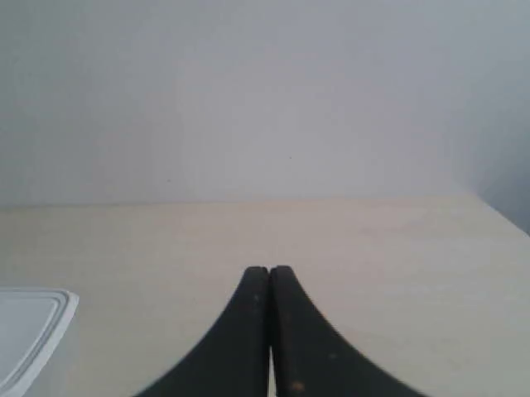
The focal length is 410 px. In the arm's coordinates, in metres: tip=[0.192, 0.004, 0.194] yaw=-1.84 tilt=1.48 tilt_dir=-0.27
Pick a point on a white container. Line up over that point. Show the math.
White container: at (29, 332)
Spot straight below the gripper: below the picture
Error right in the picture ≈ -0.220 m
Error up in the picture ≈ 0.205 m
Picture right, in the arm's axes = (cos(yaw), sin(yaw)) = (cos(-1.84), sin(-1.84)) = (-0.266, -0.964)
Picture up, in the arm's axes = (-sin(yaw), cos(yaw)) = (0.964, -0.266)
Move = error right · picture right + error up · picture up = -0.220 · (-0.266, -0.964) + 0.205 · (0.964, -0.266) = (0.256, 0.158) m
Goal = tip + move = (0.192, 0.004) + (0.256, 0.158) = (0.448, 0.162) m
Distance to move = √(0.256² + 0.158²) = 0.301 m
Lined up to begin with (within 0.02 m)? 0.301 ≥ 0.02, so no
